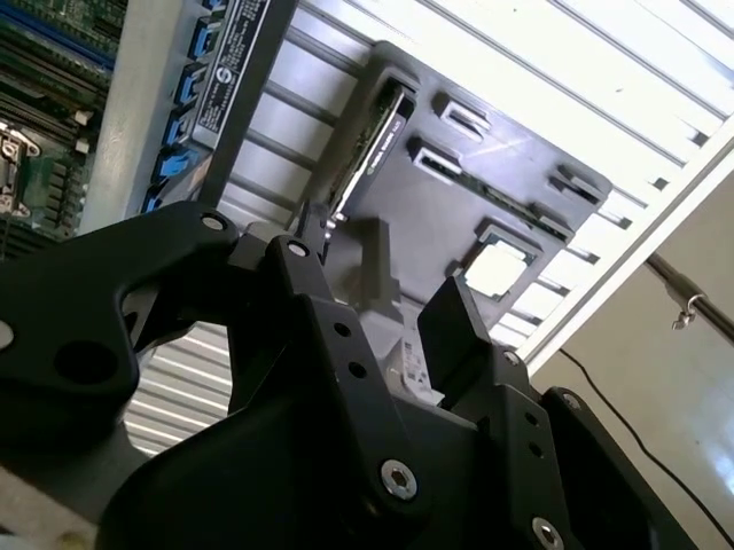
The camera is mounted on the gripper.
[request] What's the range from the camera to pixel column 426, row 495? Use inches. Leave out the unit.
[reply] 2.4
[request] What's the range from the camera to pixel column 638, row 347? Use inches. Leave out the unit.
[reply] 61.5
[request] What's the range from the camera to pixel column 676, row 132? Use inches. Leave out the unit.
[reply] 13.6
